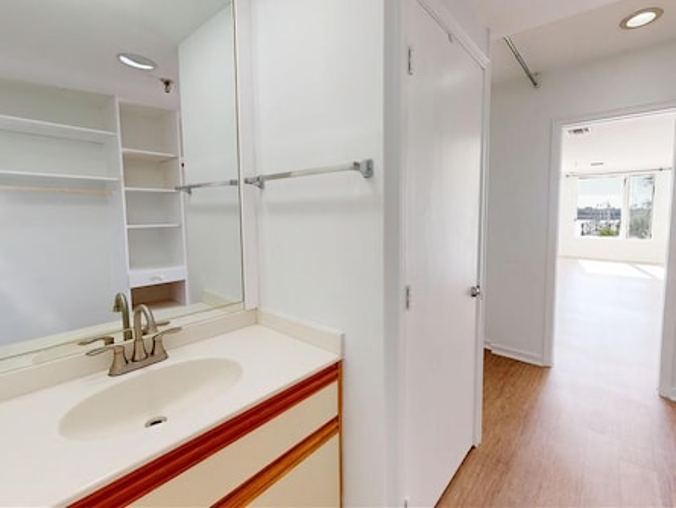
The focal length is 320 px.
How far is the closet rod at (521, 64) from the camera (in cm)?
236.9
